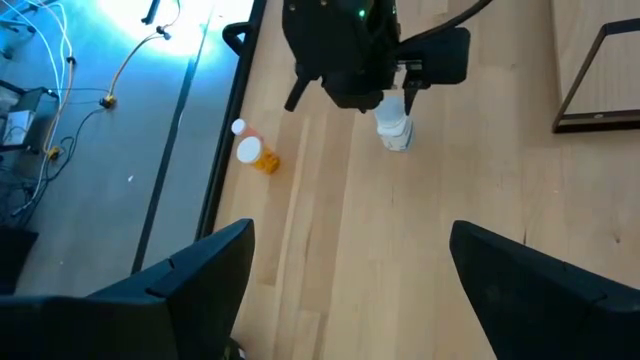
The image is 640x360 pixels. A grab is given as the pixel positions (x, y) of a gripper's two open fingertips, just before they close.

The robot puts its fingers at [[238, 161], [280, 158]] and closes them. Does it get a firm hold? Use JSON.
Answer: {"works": true}

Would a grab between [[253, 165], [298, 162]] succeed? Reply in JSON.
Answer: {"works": false, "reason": "finger_hits_object"}

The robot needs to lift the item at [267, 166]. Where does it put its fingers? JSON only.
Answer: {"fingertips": [[248, 172], [270, 140]]}

